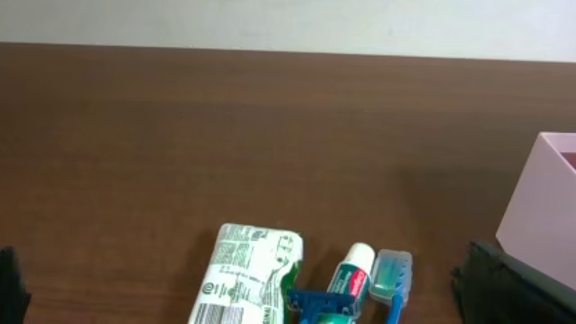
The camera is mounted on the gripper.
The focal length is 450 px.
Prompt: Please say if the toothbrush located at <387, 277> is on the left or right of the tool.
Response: right

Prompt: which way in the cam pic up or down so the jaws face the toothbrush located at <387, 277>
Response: down

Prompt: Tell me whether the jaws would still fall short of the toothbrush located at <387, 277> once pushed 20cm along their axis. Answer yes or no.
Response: no

